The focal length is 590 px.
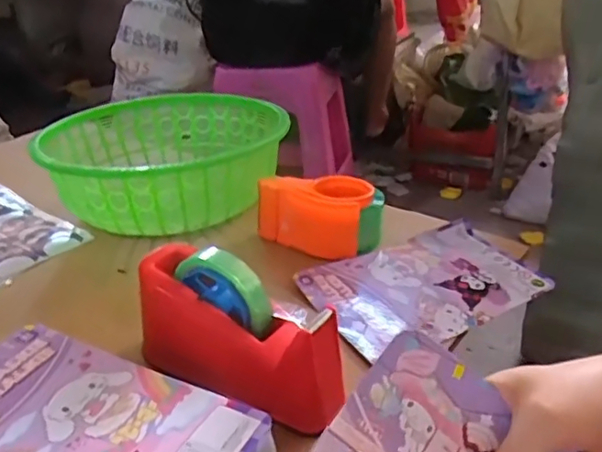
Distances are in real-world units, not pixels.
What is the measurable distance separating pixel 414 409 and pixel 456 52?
77.50 inches

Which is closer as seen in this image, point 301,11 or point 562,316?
point 562,316

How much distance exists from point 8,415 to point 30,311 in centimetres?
22.3

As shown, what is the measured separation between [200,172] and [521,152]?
5.160 ft

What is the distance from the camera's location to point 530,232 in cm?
152.5

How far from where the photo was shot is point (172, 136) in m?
0.99

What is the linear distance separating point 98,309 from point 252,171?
0.825 ft

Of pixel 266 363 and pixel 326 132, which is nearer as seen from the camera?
pixel 266 363

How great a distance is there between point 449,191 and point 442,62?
543 mm

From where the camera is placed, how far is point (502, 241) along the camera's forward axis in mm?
1521

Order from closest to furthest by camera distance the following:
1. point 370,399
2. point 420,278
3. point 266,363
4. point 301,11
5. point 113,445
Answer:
point 370,399 → point 113,445 → point 266,363 → point 420,278 → point 301,11

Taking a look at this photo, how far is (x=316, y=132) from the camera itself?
1.51m

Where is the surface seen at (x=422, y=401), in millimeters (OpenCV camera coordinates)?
(60, 87, 287)

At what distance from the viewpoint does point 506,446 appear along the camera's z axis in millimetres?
264

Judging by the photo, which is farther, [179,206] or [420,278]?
[179,206]

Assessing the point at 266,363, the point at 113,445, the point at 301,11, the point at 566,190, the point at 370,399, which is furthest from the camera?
the point at 301,11

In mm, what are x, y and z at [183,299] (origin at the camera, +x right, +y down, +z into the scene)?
(-99, 63, 506)

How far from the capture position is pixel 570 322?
1044 millimetres

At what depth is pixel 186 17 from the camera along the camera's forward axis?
1585 mm

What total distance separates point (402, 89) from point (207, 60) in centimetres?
66.0

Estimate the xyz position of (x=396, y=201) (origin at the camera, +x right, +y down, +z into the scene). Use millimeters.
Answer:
(298, -76, 1818)

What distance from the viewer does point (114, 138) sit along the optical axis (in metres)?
0.94

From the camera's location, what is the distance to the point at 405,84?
6.405 feet
